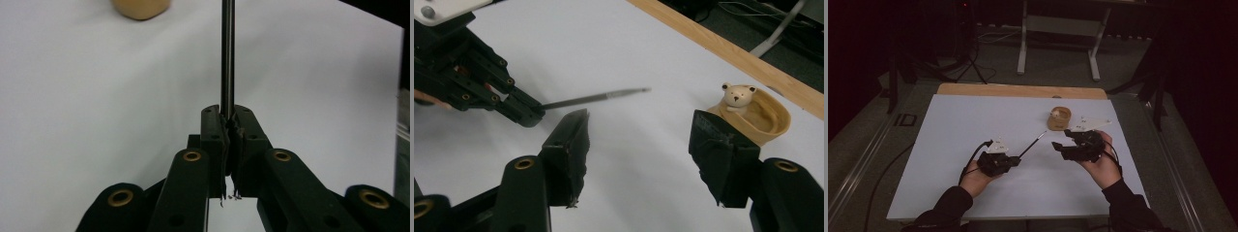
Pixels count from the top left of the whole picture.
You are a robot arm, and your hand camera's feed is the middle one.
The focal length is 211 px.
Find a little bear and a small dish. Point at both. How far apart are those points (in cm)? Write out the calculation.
Little bear: at (736, 95), depth ≈ 23.5 cm
Small dish: at (766, 118), depth ≈ 27.8 cm
Offset in the image plane ≈ 7.0 cm
Depth offset = 27.8 - 23.5 = 4.3 cm
Total distance = √(offset in the image plane² + depth offset²) = √(7.0² + 4.3²) = 8.2 cm
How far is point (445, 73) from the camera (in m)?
0.177
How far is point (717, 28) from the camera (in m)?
1.557
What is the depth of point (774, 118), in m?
0.268
